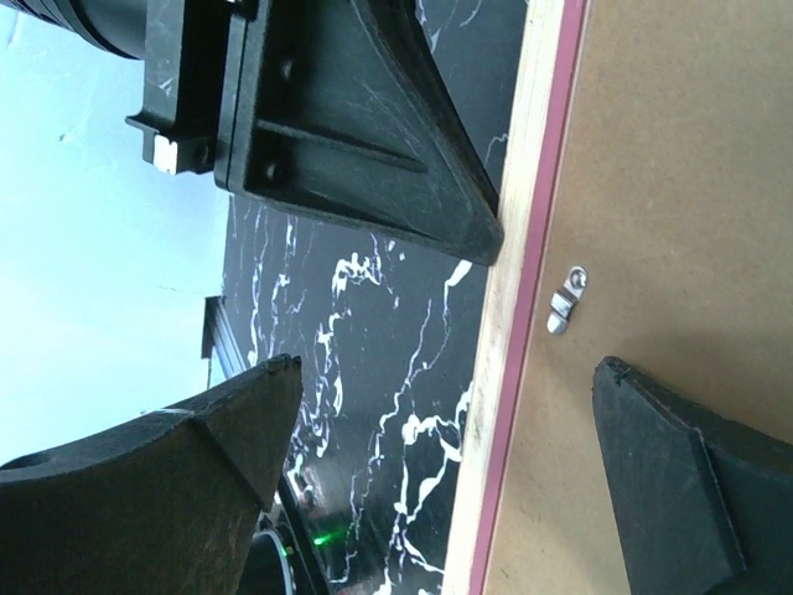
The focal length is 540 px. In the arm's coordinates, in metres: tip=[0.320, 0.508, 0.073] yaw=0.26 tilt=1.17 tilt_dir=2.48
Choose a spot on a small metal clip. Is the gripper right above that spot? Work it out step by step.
Small metal clip: at (566, 298)
Spot straight below the gripper: (545, 353)
Offset right in the image ≈ 0.011 m
Offset up in the image ≈ 0.018 m
Image right, in the arm's axes = (cos(yaw), sin(yaw)) = (cos(0.26), sin(0.26)) = (0.966, 0.257)
Image up, in the arm's axes = (-sin(yaw), cos(yaw)) = (-0.257, 0.966)
Move = offset right × image right + offset up × image up = 0.011 × (0.966, 0.257) + 0.018 × (-0.257, 0.966) = (0.006, 0.020) m
New position = tip + move = (0.320, 0.508) + (0.006, 0.020) = (0.326, 0.528) m
Distance to move = √(0.006² + 0.020²) = 0.021 m
Lined up (within 0.02 m)? 0.021 ≥ 0.02, so no
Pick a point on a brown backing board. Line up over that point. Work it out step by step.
Brown backing board: at (773, 211)
Spot straight below the gripper: (545, 353)
Offset right in the image ≈ 0.069 m
Offset up in the image ≈ 0.038 m
Image right, in the arm's axes = (cos(yaw), sin(yaw)) = (cos(0.26), sin(0.26)) = (0.966, 0.257)
Image up, in the arm's axes = (-sin(yaw), cos(yaw)) = (-0.257, 0.966)
Move = offset right × image right + offset up × image up = 0.069 × (0.966, 0.257) + 0.038 × (-0.257, 0.966) = (0.057, 0.054) m
New position = tip + move = (0.320, 0.508) + (0.057, 0.054) = (0.377, 0.562) m
Distance to move = √(0.057² + 0.054²) = 0.079 m
Lined up before the move (within 0.02 m)? 0.079 ≥ 0.02, so no
